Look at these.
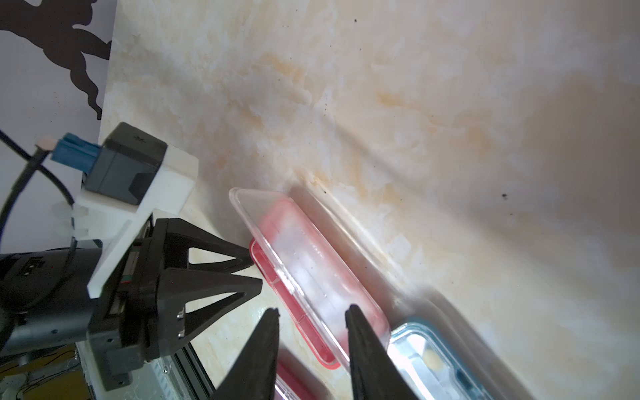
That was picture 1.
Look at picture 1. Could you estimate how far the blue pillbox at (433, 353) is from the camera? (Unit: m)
0.140 m
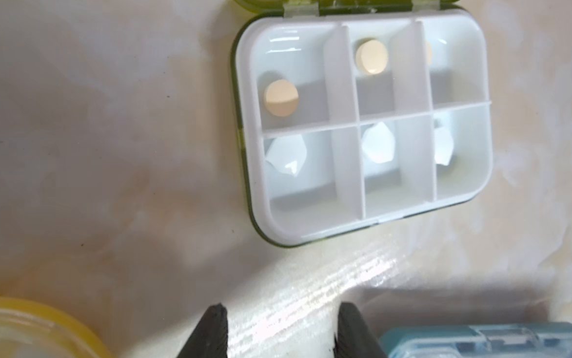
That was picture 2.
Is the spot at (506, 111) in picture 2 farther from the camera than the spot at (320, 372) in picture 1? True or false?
false
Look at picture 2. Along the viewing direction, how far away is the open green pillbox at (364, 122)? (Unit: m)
0.110 m
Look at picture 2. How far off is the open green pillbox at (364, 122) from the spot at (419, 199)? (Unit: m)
0.034 m
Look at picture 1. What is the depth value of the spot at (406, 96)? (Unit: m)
0.143 m
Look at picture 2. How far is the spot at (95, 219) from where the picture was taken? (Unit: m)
0.098 m
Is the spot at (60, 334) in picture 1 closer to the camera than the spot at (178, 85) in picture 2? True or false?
false
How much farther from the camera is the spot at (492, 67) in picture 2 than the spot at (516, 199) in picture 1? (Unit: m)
0.023 m
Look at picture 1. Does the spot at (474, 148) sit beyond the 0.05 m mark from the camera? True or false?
true
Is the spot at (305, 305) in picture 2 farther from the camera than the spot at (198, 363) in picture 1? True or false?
false
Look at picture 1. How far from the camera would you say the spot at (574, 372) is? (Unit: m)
0.111 m
